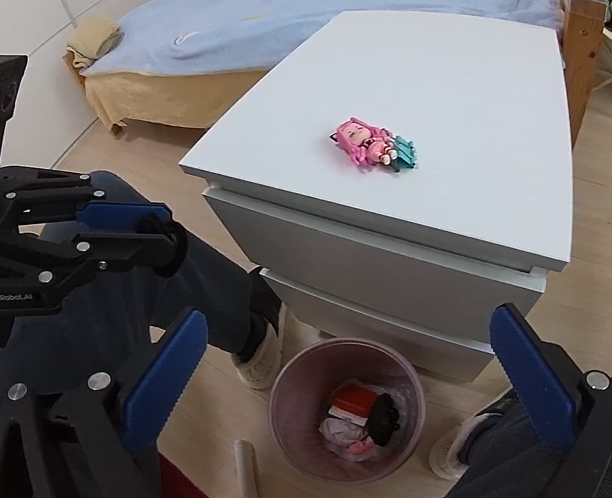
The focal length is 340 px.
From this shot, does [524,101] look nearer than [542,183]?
No

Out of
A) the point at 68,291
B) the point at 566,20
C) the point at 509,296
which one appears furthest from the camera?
the point at 566,20

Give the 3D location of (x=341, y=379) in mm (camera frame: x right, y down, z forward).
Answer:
(58, 234, 579)

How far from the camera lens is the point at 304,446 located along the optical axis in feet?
1.539

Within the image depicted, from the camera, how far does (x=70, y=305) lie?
237 mm

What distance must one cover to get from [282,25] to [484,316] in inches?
27.35

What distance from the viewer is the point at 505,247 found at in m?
0.183

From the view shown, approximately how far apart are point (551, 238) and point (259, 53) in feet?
2.304

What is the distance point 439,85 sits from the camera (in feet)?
0.934

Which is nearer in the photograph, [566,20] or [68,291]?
[68,291]

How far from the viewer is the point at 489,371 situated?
550 mm

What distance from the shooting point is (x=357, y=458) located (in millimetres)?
506

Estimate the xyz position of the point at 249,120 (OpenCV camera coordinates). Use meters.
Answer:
(-0.061, -0.131, 0.333)

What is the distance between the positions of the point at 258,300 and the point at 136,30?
1.304 m

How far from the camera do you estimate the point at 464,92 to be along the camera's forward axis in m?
0.268

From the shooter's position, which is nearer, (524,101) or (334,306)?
(524,101)

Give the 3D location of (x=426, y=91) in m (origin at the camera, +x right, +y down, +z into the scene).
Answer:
(0.112, -0.148, 0.283)

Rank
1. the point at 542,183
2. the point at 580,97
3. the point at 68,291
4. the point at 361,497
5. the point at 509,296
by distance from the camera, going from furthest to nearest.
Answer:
the point at 361,497 > the point at 580,97 > the point at 509,296 > the point at 542,183 > the point at 68,291

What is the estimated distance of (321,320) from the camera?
0.565m

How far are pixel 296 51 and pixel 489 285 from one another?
377 millimetres

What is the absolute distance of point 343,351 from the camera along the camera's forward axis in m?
0.490

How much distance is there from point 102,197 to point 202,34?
0.825 m

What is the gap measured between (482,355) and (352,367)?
23.8 cm
